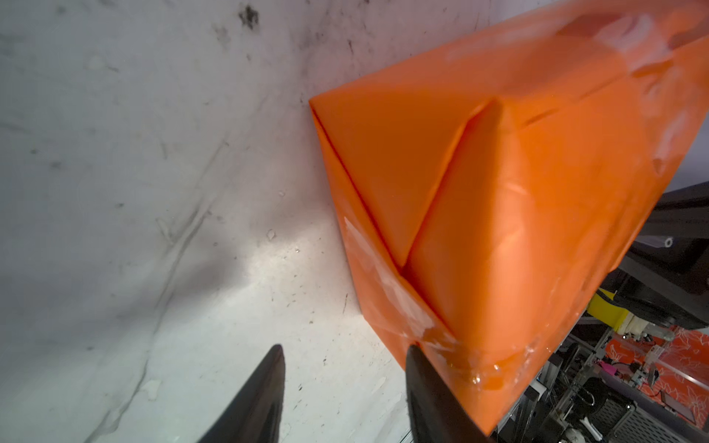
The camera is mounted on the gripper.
> camera to pixel <247, 189> distance pls
A rough figure will do.
Approximately 10 centimeters
> Work out whether pixel <100, 156> or pixel <290, 344> is the more distant one.
Pixel <290, 344>
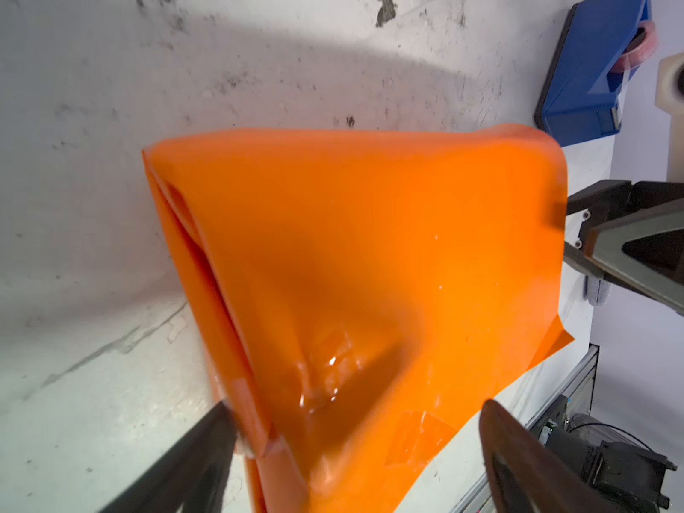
> camera to pixel <56, 454> distance pls
A rough figure will do.
Approximately 12 centimeters
> Work out whether pixel <32, 130> or pixel <531, 354> is the more distant one.
Pixel <531, 354>
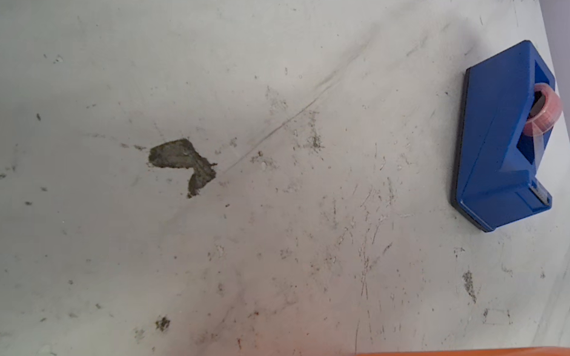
> camera to pixel <441, 239> distance pls
A rough figure will do.
Approximately 32 centimeters
> Work out whether pixel <217, 296> or pixel <447, 138> is the more distant one.
Pixel <447, 138>
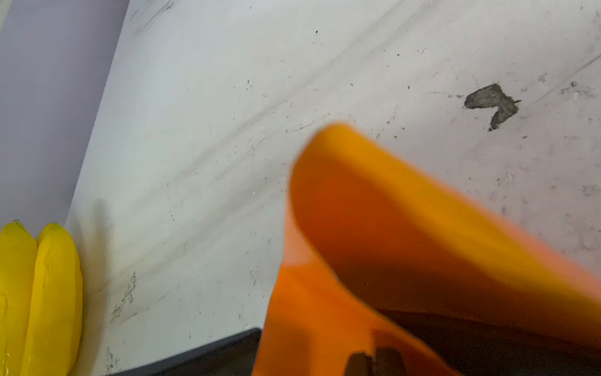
> camera to pixel <438, 372> distance pls
A rough figure will do.
Approximately 9 centimeters
> Work out whether pixel <270, 330> or pixel <574, 191> is the more distant one.
Pixel <574, 191>
